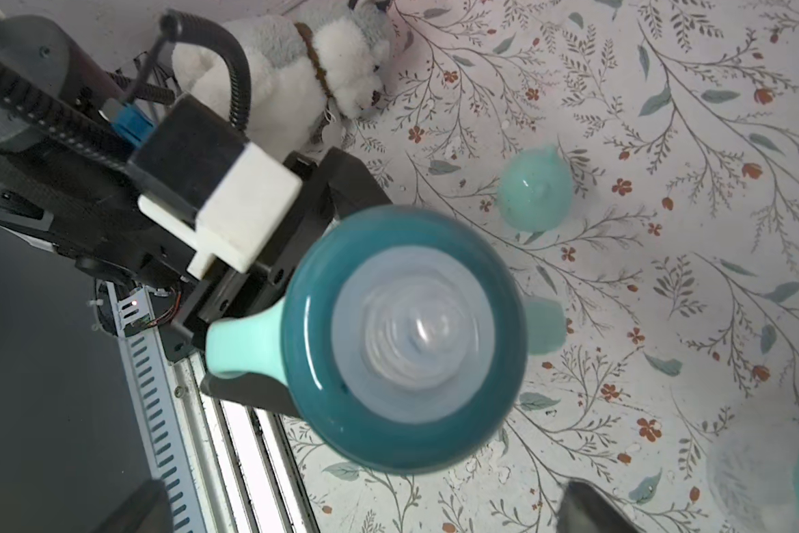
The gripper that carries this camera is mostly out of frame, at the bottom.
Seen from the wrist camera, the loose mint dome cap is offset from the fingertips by 14.4 centimetres right.
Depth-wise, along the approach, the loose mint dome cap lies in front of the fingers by 31.5 centimetres.
